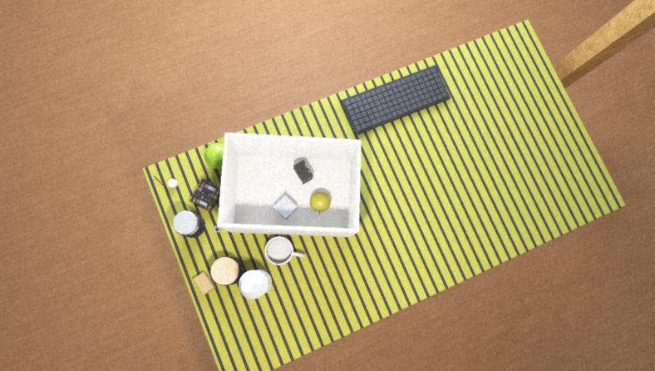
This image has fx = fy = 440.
Query: In this image, which is closer: the jar at column 189, row 224 or the bottle at column 254, row 284?
a. the bottle
b. the jar
Result: a.
Query: Say the depth of the box at column 302, row 172.
a. 0.7 m
b. 1.4 m
c. 1.0 m
d. 2.0 m
Result: b.
Query: Find the distance between the spot at pixel column 364, row 131 and the camera.
a. 1.5 m
b. 2.7 m
c. 4.9 m
d. 9.0 m
Result: a.
Query: Please determine whether the spot at pixel column 622, row 240 is closer to the camera than the spot at pixel column 332, row 215.
a. Yes
b. No
Result: b.
Query: How far does the spot at pixel column 291, row 156 lie from the point of view of this shot?
a. 1.5 m
b. 2.2 m
Result: a.
Query: The spot at pixel column 337, row 194 is how far from the camera?
a. 0.4 m
b. 0.2 m
c. 1.5 m
d. 0.8 m
Result: c.
